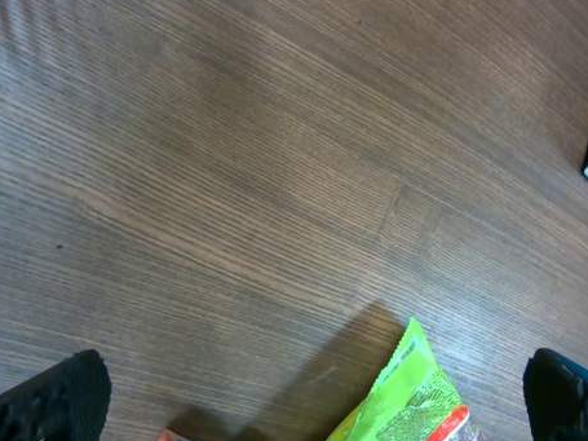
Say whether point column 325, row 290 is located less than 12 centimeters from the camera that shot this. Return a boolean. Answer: false
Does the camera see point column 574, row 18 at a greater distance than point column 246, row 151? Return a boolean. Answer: true
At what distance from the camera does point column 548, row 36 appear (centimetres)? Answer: 31.5
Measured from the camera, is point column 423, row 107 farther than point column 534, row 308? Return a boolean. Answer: false
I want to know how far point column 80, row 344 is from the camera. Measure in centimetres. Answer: 21.4
